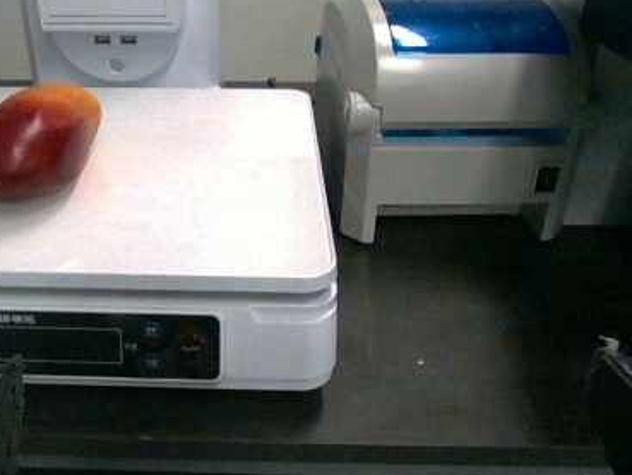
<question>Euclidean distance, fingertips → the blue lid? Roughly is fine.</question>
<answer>~440 millimetres</answer>
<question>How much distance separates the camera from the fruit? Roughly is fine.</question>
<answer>~381 millimetres</answer>
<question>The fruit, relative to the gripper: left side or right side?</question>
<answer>Left</answer>
